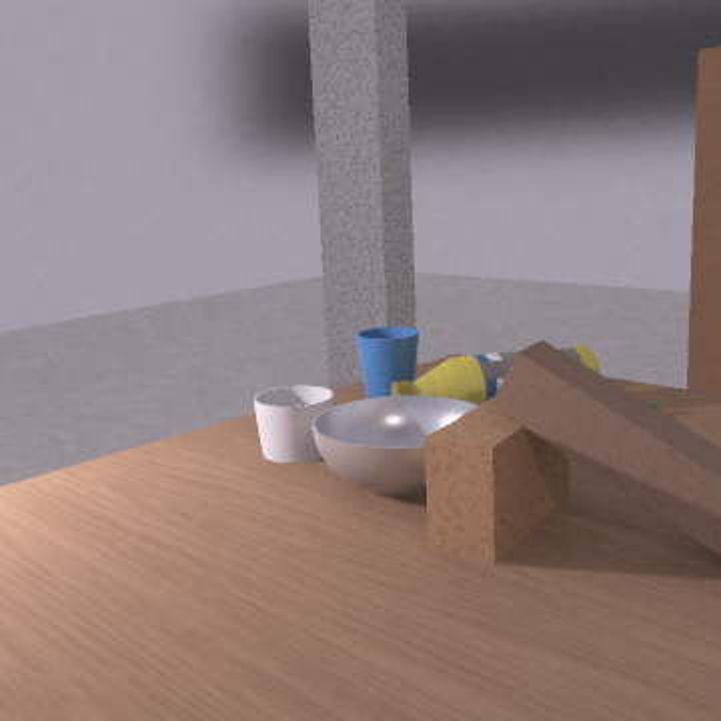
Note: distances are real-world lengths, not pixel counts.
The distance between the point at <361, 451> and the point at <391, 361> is 26 cm.
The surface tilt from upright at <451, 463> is 0°.
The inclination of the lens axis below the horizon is 13°.
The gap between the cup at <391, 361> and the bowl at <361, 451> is 12 cm.
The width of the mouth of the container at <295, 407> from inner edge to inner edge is 7 cm.
